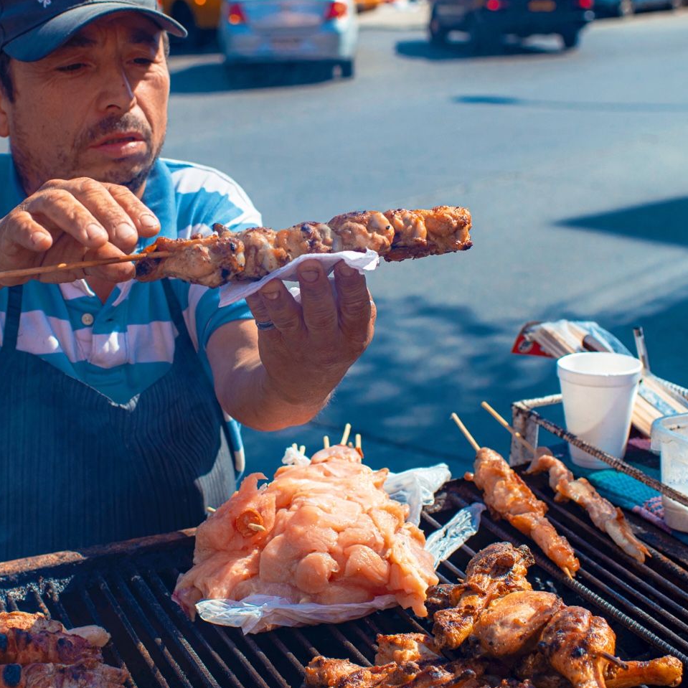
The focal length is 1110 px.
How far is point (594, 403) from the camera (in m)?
2.92
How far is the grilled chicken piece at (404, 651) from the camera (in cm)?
209.8
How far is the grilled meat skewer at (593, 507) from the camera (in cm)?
258.0
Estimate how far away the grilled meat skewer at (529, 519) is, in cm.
257.0
